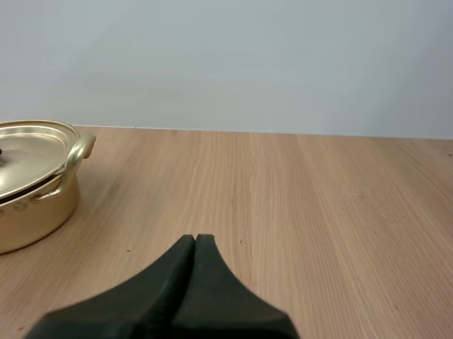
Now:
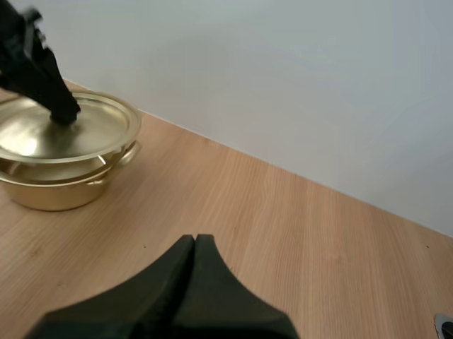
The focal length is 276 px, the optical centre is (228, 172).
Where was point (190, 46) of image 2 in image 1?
[119, 33]
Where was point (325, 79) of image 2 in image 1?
[269, 12]
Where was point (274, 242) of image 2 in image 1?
[281, 200]
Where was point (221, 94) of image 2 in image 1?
[170, 74]
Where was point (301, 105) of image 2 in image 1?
[256, 52]
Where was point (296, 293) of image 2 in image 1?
[328, 242]
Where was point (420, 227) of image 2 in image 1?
[432, 141]
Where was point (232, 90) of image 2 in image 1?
[179, 64]
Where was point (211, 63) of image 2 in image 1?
[148, 43]
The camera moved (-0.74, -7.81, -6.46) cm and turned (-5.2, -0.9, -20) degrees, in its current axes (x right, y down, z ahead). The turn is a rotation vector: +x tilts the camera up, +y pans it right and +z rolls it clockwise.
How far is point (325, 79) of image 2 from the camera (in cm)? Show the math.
In image 1: (269, 12)
Lens distortion: small
Without the rotation = (269, 12) rotated by (5.2, 0.9, 20) degrees = (336, 3)
Disparity in y = 3 − 79 = -76 px
Pixels from centre = 3 − 172 = -169 px
Depth = (focal length × move down − pixels from centre × move ahead) ÷ disparity = (276 × (-7.81) − (-169) × (-6.46)) ÷ (-76) = (-2155.56 − 1091.74) ÷ (-76) = -3247.3 ÷ (-76) = 42.7 cm
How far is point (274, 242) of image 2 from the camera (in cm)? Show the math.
In image 1: (281, 200)
Lens distortion: small
Without the rotation = (281, 200) rotated by (5.2, 0.9, 20) degrees = (277, 192)
Disparity in y = 192 − 242 = -50 px
Pixels from centre = 192 − 172 = 20 px
Depth = (focal length × move down − pixels from centre × move ahead) ÷ disparity = (276 × (-7.81) − 20 × (-6.46)) ÷ (-50) = (-2155.56 − (-129.2)) ÷ (-50) = -2026.36 ÷ (-50) = 40.5 cm
